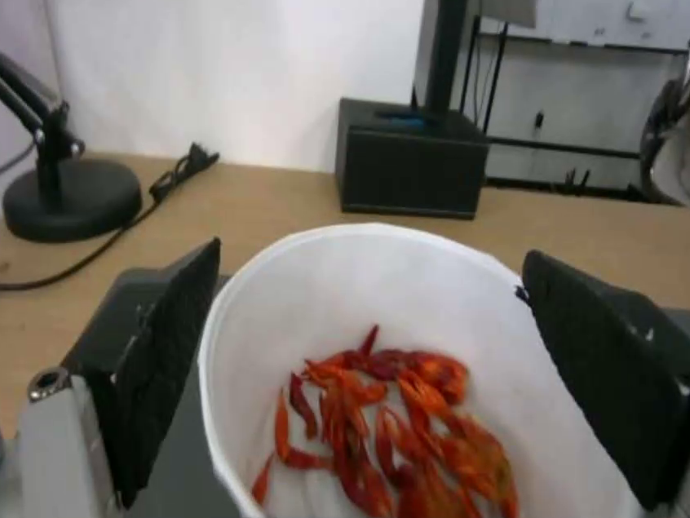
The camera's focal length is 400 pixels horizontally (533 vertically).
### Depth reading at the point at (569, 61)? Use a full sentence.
From the viewpoint of this photo, the point at (569, 61) is 2.829 metres away.

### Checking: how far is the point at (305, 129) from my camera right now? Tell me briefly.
The point at (305, 129) is at a depth of 0.675 metres.

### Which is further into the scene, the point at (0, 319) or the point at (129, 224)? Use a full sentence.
In terms of distance to the camera, between the point at (0, 319) and the point at (129, 224) the larger belongs to the point at (129, 224).

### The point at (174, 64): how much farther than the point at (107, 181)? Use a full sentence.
Along the optical axis, the point at (174, 64) is offset behind the point at (107, 181) by 0.119 metres.

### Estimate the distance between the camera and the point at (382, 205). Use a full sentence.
Along the camera's viewing axis, the point at (382, 205) is 0.582 metres out.

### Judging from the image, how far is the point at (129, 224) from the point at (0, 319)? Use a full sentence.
As the crow flies, the point at (129, 224) to the point at (0, 319) is 0.165 metres.

